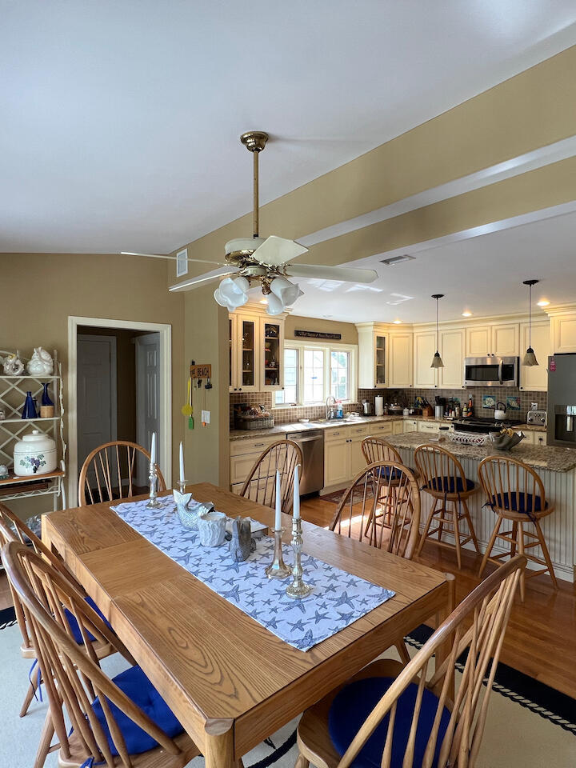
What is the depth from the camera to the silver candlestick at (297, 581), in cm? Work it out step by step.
Edges: (298, 516), (298, 599)
Real span parallel to the image plane: about 30.5 cm
Apparent span = 599 - 516 = 83 px
Focal length: about 380 px
Distance from the camera = focal length * real span / apparent span = 380 * 30.5 / 83 = 139.6 cm
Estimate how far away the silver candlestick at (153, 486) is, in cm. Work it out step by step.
Edges: (152, 458), (152, 508)
Real span parallel to the image plane: about 30.7 cm
Apparent span = 508 - 458 = 50 px
Distance from the camera = focal length * real span / apparent span = 380 * 30.7 / 50 = 233.3 cm
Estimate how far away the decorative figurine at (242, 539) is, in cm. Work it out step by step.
Edges: (239, 516), (239, 562)
Real span parallel to the image plane: about 20.4 cm
Apparent span = 562 - 516 = 46 px
Distance from the camera = focal length * real span / apparent span = 380 * 20.4 / 46 = 168.5 cm
